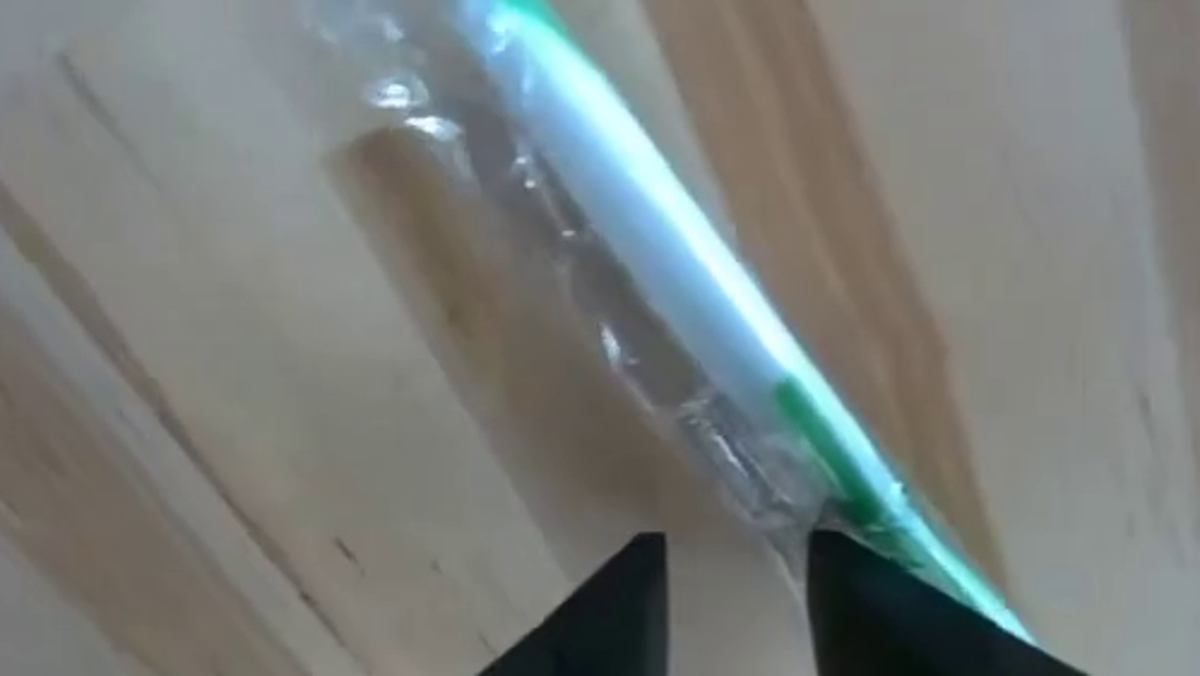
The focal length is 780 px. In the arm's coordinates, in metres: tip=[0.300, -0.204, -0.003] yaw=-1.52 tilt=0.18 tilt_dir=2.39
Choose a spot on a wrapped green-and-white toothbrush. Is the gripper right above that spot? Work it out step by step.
Wrapped green-and-white toothbrush: pixel (684, 388)
Going straight down, the gripper lands at: (751, 537)
Offset right in the image ≈ -0.010 m
Offset up in the image ≈ 0.025 m
Image right, in the arm's axes = (cos(yaw), sin(yaw)) = (cos(-1.52), sin(-1.52)) = (0.051, -0.999)
Image up, in the arm's axes = (-sin(yaw), cos(yaw)) = (0.999, 0.051)
Move = offset right · image right + offset up · image up = -0.010 · (0.051, -0.999) + 0.025 · (0.999, 0.051) = (0.024, 0.011) m
Goal = tip + move = (0.300, -0.204) + (0.024, 0.011) = (0.324, -0.193) m
Distance to move = √(0.024² + 0.011²) = 0.026 m
Lined up (within 0.02 m)? 0.026 ≥ 0.02, so no
